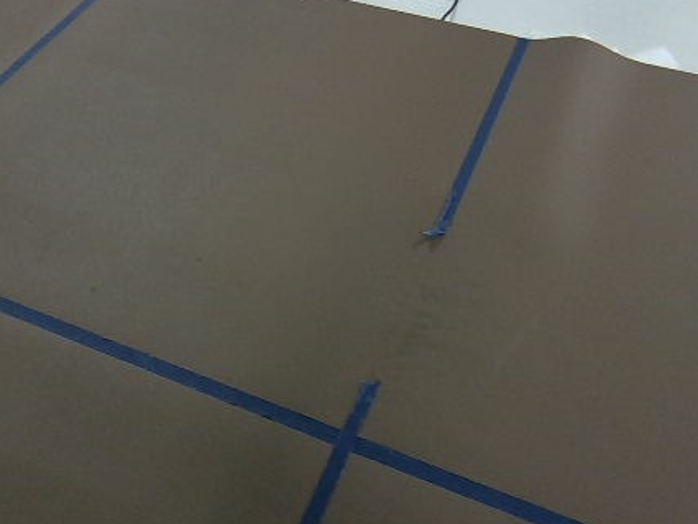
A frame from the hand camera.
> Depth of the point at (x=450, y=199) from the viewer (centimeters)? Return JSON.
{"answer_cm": 54.2}
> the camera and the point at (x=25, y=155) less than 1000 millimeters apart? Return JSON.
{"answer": true}
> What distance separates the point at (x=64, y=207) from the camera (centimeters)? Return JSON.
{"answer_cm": 55.0}
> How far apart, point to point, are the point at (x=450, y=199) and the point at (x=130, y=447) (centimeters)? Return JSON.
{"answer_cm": 26.9}
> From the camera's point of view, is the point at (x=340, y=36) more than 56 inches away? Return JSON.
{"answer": false}
